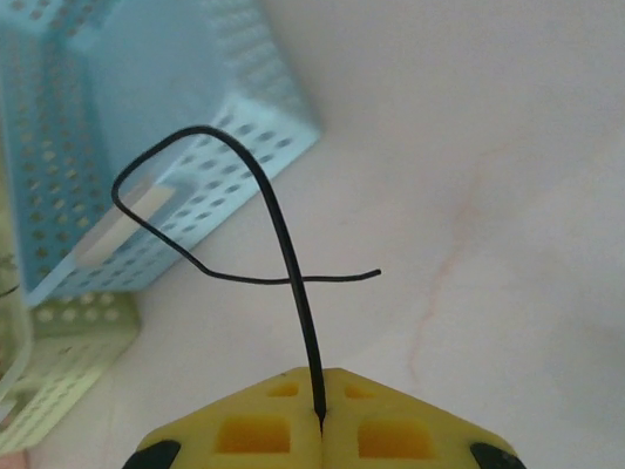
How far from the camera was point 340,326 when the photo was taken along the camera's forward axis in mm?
244

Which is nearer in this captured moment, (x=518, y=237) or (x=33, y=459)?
(x=518, y=237)

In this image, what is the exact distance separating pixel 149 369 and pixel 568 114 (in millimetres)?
310

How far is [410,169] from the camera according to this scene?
229 mm

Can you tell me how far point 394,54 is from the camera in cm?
24.2

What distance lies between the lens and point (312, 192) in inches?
10.43

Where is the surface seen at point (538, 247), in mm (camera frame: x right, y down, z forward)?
(94, 6, 190)

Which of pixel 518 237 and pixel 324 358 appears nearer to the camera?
pixel 518 237

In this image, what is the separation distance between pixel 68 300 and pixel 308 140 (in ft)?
0.653

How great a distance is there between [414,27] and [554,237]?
12.8cm

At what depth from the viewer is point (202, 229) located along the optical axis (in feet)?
0.987

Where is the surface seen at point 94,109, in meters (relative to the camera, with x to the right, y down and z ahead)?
(-0.200, -0.115, 0.421)

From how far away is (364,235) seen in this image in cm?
24.2

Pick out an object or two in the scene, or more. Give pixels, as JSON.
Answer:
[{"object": "single black cable", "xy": [286, 239]}]

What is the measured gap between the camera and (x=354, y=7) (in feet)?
0.858

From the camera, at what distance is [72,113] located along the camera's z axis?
1.314 ft

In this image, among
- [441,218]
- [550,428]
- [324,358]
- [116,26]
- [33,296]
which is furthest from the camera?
[116,26]

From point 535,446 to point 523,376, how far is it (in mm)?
27
